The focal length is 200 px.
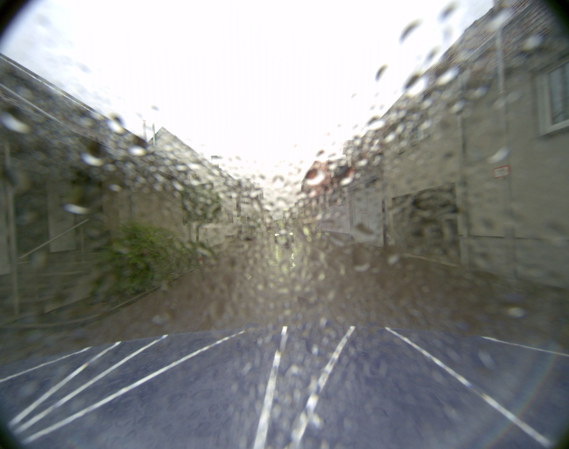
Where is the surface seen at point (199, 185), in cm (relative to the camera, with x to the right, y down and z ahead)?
(-886, -427, 2059)

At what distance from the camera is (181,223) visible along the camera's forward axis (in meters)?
8.94

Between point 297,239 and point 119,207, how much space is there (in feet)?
49.8

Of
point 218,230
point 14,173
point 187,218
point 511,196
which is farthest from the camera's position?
point 218,230

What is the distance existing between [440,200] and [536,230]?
5.19 meters

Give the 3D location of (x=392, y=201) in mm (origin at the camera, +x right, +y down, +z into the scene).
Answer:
(4482, -1053, 8397)

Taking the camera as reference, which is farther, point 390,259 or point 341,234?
point 341,234

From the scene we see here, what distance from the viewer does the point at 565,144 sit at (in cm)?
330

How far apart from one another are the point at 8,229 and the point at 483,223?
9.57 m

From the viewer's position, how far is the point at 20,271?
4564 millimetres

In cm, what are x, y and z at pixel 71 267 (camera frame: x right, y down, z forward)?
(-514, 97, 480)

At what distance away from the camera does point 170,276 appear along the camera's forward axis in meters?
6.74

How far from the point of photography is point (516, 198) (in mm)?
3998

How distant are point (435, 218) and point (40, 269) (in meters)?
12.8

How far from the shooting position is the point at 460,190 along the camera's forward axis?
521 cm

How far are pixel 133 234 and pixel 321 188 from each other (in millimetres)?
21594

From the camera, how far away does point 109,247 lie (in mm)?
5191

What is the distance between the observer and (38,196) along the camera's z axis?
5.14m

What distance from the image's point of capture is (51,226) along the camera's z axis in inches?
208

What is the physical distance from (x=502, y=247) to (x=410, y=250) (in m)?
4.19

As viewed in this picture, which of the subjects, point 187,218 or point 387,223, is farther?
point 187,218

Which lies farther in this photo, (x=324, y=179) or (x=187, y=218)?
(x=324, y=179)

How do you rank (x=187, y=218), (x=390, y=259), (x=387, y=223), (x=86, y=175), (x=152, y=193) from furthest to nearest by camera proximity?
(x=187, y=218) > (x=387, y=223) > (x=390, y=259) > (x=152, y=193) > (x=86, y=175)
